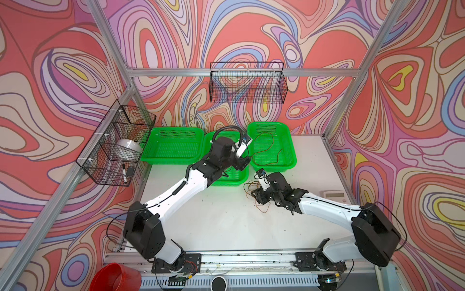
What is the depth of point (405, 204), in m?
0.697
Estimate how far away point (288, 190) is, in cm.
68.3
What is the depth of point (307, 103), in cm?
110.6
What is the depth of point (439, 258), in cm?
58.3
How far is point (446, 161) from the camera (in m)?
0.566
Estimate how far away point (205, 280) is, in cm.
70.8
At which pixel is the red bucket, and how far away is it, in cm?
(121, 275), 59.4 cm
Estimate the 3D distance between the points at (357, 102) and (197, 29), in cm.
92.1
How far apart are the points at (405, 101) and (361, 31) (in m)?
0.388
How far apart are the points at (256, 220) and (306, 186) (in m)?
0.351
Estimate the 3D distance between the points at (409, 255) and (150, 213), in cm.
94.6
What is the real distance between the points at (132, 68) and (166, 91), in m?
0.191
